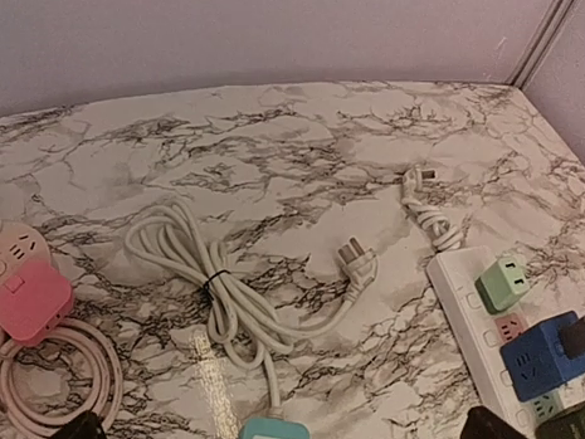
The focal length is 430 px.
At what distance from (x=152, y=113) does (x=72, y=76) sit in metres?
0.117

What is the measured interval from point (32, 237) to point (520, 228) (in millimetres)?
568

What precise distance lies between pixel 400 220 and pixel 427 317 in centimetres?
12.0

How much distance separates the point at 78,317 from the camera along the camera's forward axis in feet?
1.080

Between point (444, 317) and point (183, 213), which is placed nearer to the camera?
point (183, 213)

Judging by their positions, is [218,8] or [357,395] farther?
[218,8]

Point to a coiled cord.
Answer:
(57,380)

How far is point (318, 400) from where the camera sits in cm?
33.4

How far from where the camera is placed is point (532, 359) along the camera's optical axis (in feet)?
1.048

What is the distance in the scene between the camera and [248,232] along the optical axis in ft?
1.384

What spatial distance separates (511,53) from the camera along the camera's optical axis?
72.6 cm

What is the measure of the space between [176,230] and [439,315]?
0.274 m

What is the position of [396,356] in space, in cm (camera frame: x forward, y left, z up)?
(37.2, -9.7, -12.6)

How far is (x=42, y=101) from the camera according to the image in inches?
18.41

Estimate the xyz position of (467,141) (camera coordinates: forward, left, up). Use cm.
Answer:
(60.2, -26.6, 11.8)

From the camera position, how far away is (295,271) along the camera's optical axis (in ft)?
1.330

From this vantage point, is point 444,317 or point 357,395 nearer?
point 357,395

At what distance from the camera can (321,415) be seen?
1.067 feet
